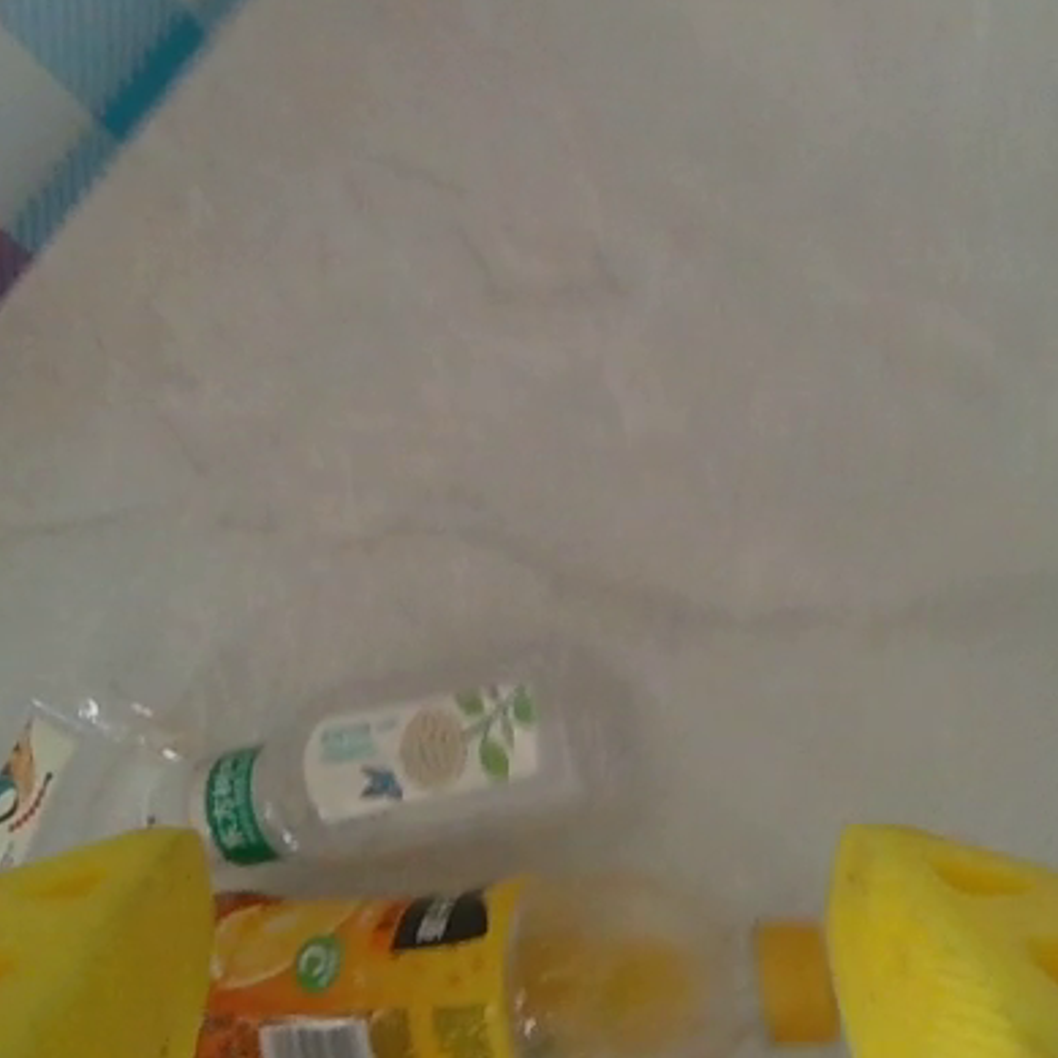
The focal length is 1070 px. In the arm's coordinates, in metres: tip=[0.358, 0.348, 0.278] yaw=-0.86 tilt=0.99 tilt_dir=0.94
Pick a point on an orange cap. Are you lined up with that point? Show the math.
Orange cap: pixel (800, 1013)
Going straight down, the gripper lands at: (797, 988)
Gap right in the picture ≈ 0.000 m
Gap up in the picture ≈ -0.005 m
Picture right, in the arm's axes = (cos(yaw), sin(yaw)) = (cos(-0.86), sin(-0.86)) = (0.652, -0.758)
Picture up, in the arm's axes = (-sin(yaw), cos(yaw)) = (0.758, 0.652)
Move = gap right × picture right + gap up × picture up = 0.000 × (0.652, -0.758) + (-0.005) × (0.758, 0.652) = (-0.004, -0.003) m
New position = tip + move = (0.358, 0.348) + (-0.004, -0.003) = (0.354, 0.345) m
Length of the move = √((-0.004)² + (-0.003)²) = 0.005 m
Lined up (within 0.02 m)? 0.005 < 0.02, so yes
